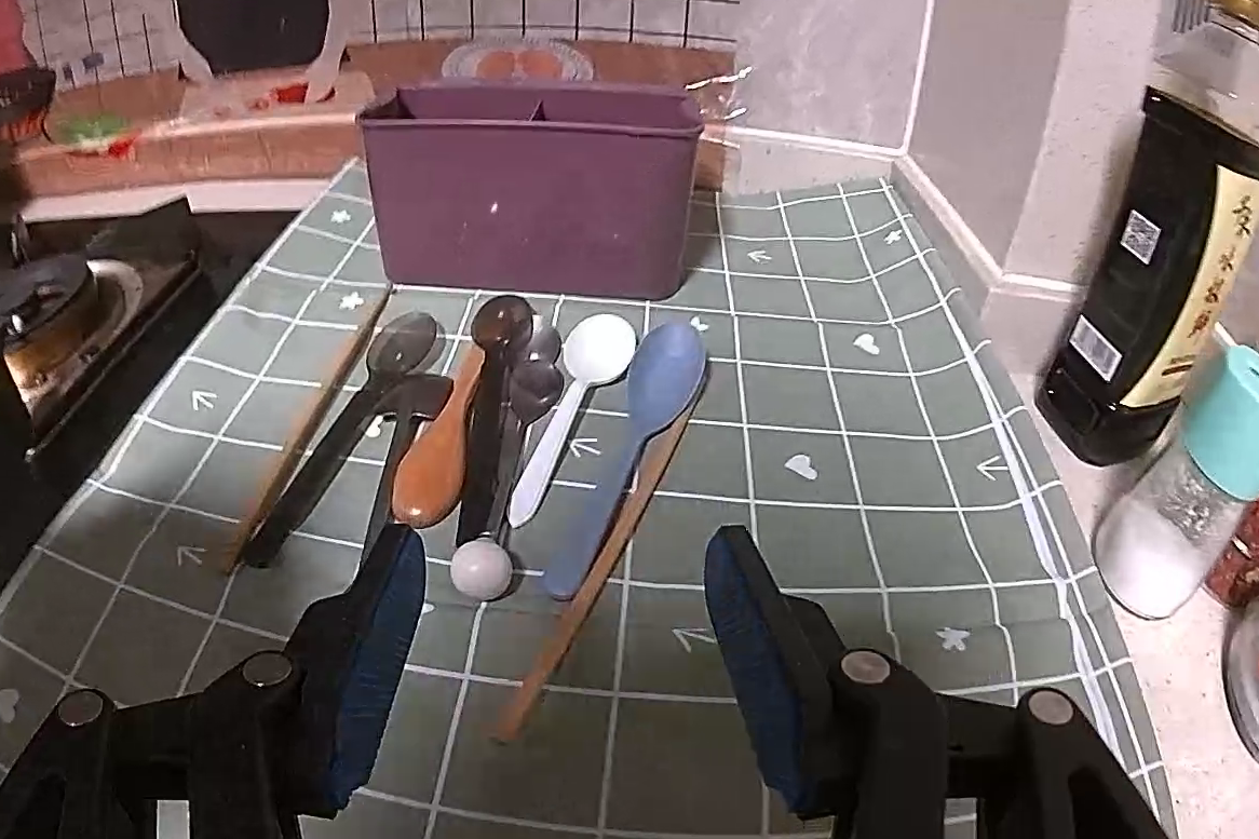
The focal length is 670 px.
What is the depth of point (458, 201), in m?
0.359
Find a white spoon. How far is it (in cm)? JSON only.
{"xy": [598, 351], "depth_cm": 32.9}
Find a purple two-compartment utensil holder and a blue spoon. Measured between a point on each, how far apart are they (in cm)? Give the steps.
Purple two-compartment utensil holder: at (532, 197), depth ≈ 35.2 cm
Blue spoon: at (633, 445), depth ≈ 29.2 cm
Offset across the image ≈ 13.5 cm
Depth offset = 35.2 - 29.2 = 6.0 cm
Straight-line distance = √(offset across the image² + depth offset²) = √(13.5² + 6.0²) = 14.8 cm
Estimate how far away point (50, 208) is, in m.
0.549
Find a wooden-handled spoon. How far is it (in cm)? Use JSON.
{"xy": [438, 467], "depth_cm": 27.6}
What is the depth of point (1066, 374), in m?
0.285
